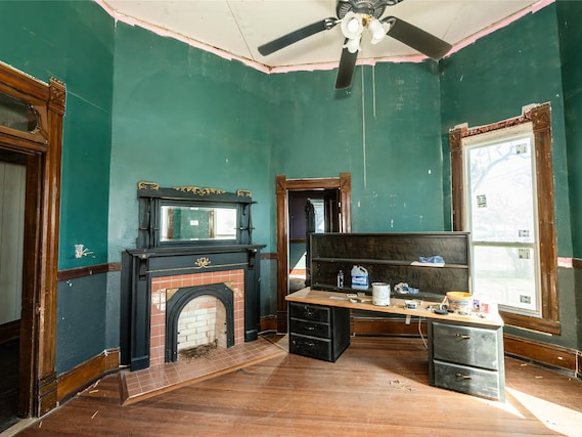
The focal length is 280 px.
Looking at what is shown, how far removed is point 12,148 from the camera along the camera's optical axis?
6.66 feet

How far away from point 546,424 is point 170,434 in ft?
8.86

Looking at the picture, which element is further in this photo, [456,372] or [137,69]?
[137,69]

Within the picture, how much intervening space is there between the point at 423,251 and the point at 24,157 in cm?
514

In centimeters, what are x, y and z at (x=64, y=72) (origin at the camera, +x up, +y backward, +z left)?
(125, -240, 193)

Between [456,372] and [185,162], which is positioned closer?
[456,372]

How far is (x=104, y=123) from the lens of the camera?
2.80 metres

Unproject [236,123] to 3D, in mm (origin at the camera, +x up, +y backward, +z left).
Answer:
(1252, -3649, 712)

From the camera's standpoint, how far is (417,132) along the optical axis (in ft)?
11.9

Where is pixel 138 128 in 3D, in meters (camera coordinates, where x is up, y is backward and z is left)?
(0.97, -3.00, 1.63)

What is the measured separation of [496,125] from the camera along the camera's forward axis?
305 centimetres

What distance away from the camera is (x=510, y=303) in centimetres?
301

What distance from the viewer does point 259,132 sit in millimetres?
3838

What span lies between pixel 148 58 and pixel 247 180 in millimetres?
1713

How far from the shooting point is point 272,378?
8.76 ft

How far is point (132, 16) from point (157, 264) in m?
2.68

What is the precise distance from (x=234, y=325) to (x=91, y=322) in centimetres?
145

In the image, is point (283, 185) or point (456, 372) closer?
point (456, 372)

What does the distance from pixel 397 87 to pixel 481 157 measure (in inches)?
55.0

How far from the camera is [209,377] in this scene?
2704mm

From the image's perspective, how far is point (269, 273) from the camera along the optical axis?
151 inches
